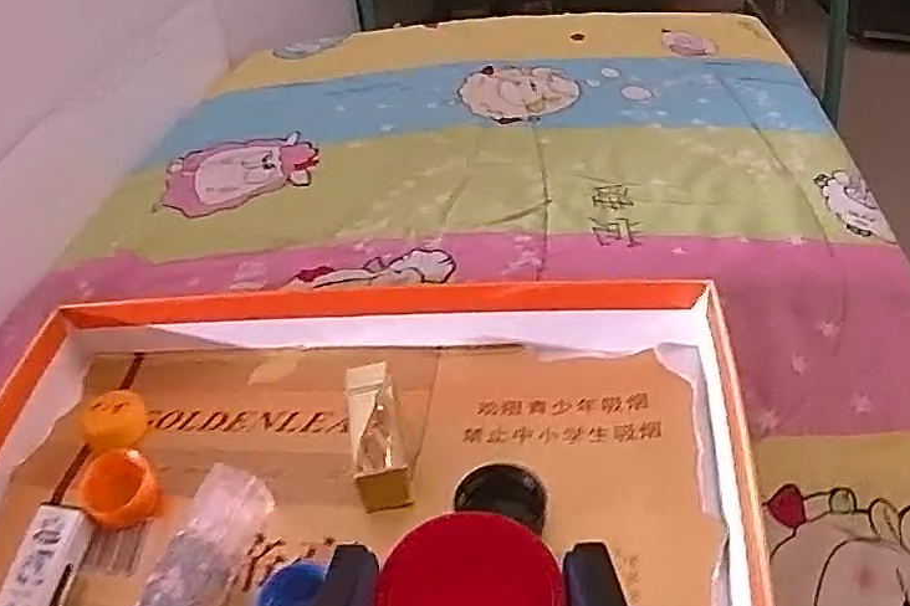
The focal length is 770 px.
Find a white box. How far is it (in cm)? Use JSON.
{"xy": [31, 594], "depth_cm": 23.4}
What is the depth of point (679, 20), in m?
0.62
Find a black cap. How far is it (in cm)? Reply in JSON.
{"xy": [501, 492], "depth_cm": 24.6}
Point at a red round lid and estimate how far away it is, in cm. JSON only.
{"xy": [469, 604], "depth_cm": 11.5}
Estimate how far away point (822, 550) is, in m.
0.23
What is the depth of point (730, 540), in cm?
23.4
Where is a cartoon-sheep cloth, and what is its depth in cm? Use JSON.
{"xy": [546, 148], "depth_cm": 45.0}
